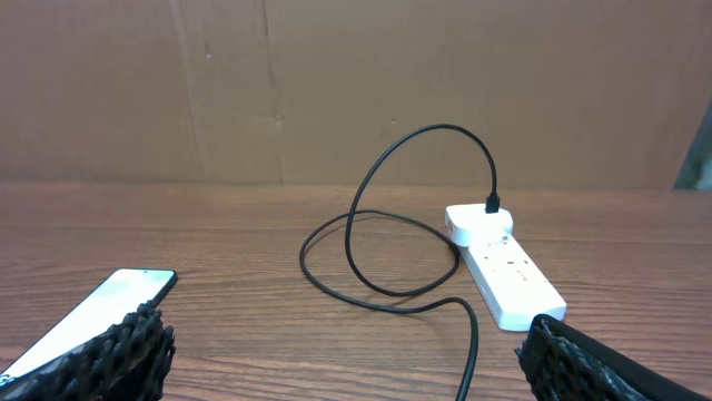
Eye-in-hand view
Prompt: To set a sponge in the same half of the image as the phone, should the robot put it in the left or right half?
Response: left

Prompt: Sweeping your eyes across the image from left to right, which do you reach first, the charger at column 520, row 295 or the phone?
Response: the phone

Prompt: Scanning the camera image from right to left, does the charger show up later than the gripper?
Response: no

